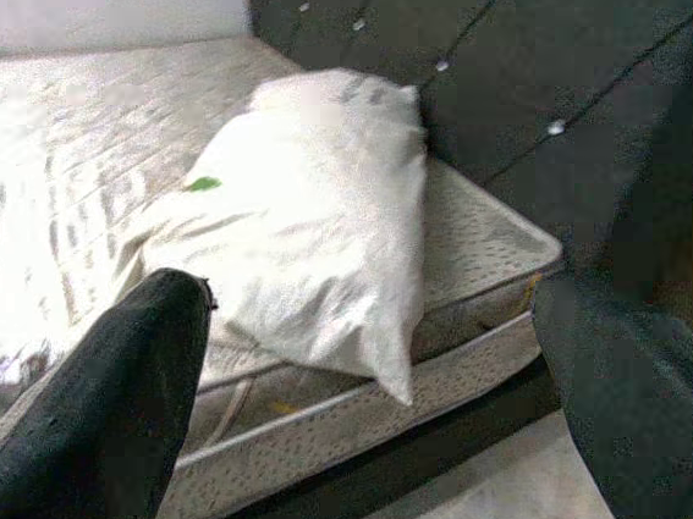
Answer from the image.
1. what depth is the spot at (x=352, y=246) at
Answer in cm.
51.8 cm
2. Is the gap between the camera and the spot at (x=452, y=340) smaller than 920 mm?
yep
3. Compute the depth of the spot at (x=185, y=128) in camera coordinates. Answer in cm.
103.7 cm
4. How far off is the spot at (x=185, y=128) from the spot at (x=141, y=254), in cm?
56.4 cm
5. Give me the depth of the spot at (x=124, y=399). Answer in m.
0.064 m
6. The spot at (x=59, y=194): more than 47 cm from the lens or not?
yep
